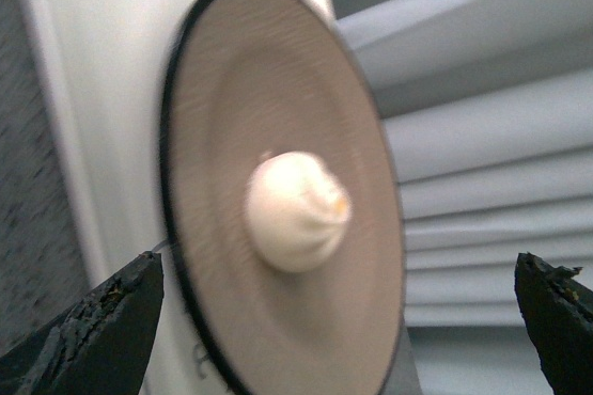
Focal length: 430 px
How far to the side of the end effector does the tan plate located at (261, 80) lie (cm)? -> Maybe 2.7 centimetres to the left.
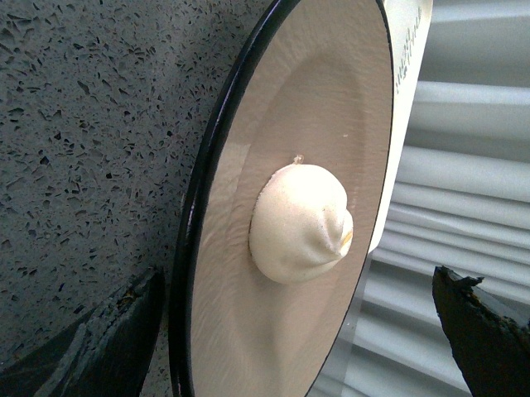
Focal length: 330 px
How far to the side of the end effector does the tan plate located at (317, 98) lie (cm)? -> Maybe 1.9 centimetres to the right.
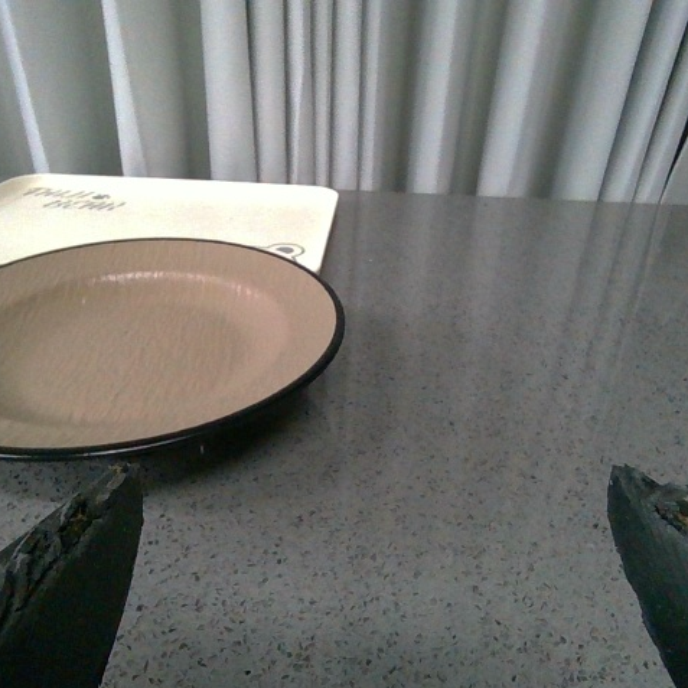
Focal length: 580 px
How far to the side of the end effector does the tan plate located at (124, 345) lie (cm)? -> Maybe 11.8 centimetres to the left.
